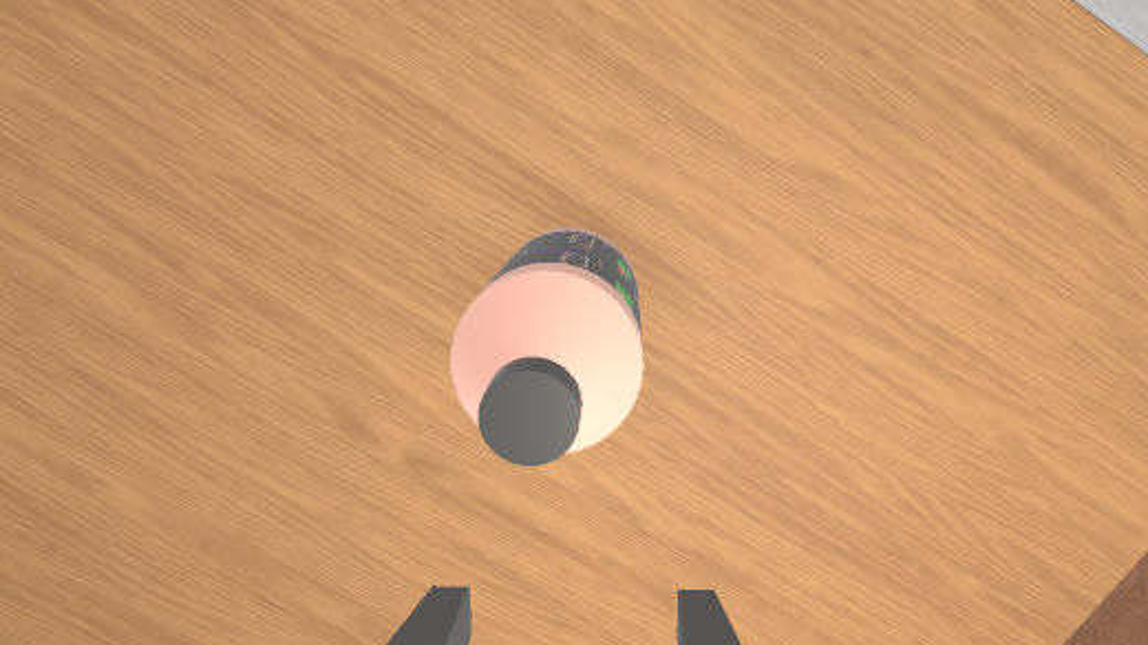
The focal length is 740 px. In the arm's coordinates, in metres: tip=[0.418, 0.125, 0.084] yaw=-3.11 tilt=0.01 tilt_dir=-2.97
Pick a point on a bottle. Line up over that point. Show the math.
Bottle: pixel (553, 347)
Where the gripper would land: (600, 370)
Gap right in the picture ≈ -0.015 m
Gap up in the picture ≈ 0.010 m
Picture right, in the arm's axes = (cos(yaw), sin(yaw)) = (cos(-3.11), sin(-3.11)) = (-1.000, -0.032)
Picture up, in the arm's axes = (-sin(yaw), cos(yaw)) = (0.032, -1.000)
Move = gap right × picture right + gap up × picture up = -0.015 × (-1.000, -0.032) + 0.010 × (0.032, -1.000) = (0.015, -0.010) m
Goal = tip + move = (0.418, 0.125) + (0.015, -0.010) = (0.433, 0.115) m
Length of the move = √(0.015² + (-0.010)²) = 0.018 m
Lined up before moving (within 0.02 m)? 0.018 < 0.02, so yes
